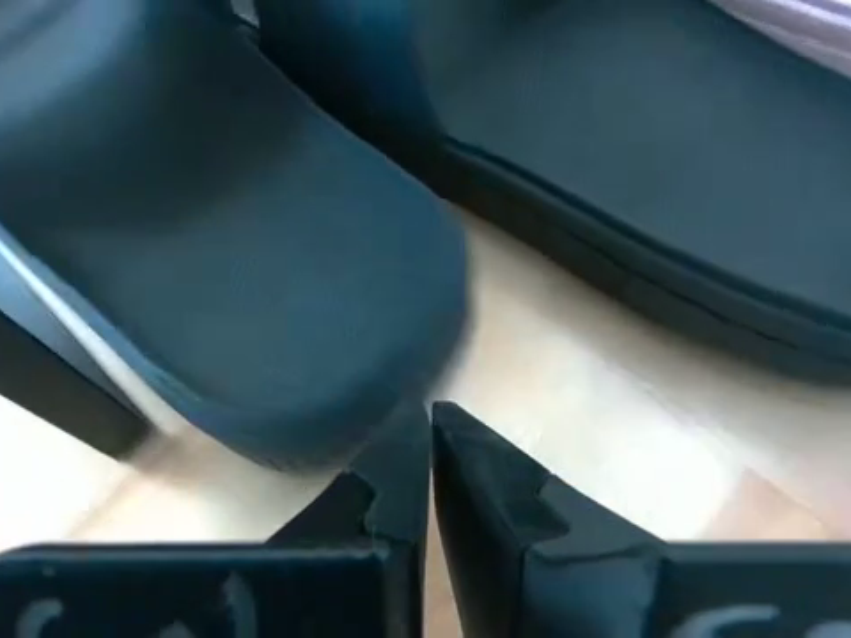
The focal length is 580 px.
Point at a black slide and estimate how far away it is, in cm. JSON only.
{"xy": [249, 250], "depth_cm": 13.4}
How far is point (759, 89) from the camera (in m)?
0.144
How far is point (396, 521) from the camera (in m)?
0.061
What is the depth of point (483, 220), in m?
0.160
